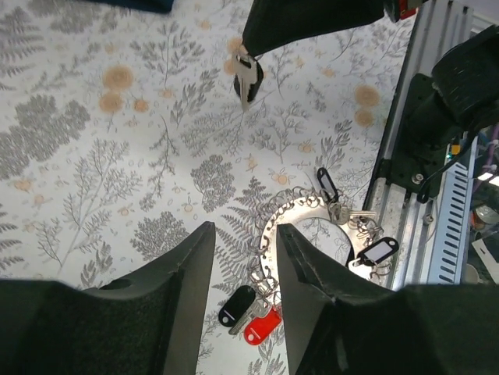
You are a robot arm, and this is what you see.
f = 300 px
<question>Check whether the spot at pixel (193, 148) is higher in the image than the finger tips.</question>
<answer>Yes.</answer>
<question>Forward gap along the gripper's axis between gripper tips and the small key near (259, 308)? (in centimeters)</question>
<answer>That'd be 3.0 cm.</answer>
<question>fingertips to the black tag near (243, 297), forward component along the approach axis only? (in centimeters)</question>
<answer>That'd be 4.1 cm.</answer>
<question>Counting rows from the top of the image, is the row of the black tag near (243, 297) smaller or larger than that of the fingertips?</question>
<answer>The row number is larger for the black tag near (243, 297).</answer>
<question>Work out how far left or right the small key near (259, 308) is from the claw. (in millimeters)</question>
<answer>About 12 mm to the right.</answer>
